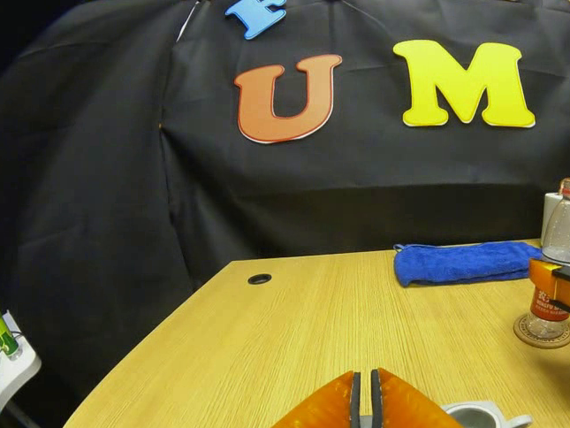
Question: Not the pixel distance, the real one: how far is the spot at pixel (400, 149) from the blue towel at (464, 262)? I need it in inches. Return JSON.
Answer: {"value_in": 13.3}

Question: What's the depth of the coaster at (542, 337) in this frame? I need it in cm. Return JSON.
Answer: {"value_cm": 20.2}

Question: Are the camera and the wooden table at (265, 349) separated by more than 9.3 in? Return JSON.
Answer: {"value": true}

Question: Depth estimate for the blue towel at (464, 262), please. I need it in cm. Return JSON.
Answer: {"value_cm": 44.4}

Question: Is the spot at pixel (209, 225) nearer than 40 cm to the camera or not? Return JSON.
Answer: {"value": false}

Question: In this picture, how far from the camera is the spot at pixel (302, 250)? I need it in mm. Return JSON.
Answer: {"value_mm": 744}

